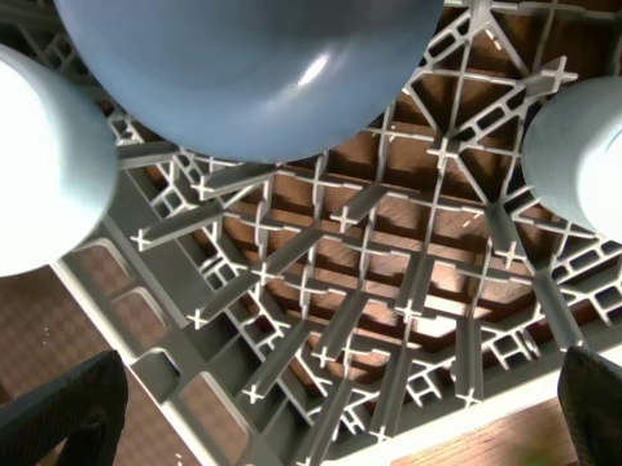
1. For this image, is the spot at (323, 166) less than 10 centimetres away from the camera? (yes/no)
No
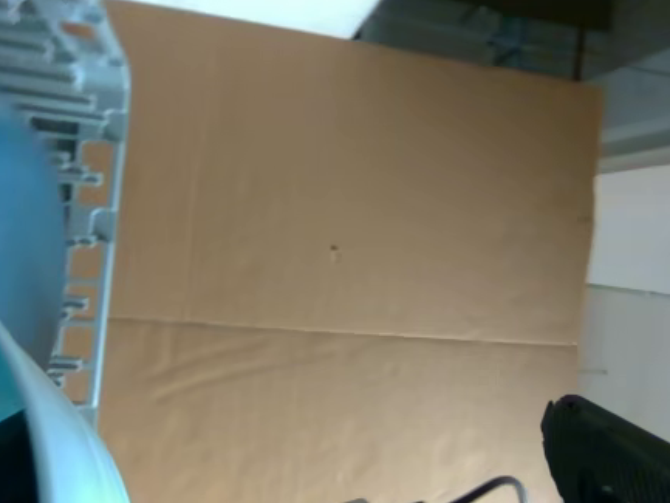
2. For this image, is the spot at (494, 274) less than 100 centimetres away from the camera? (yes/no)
Yes
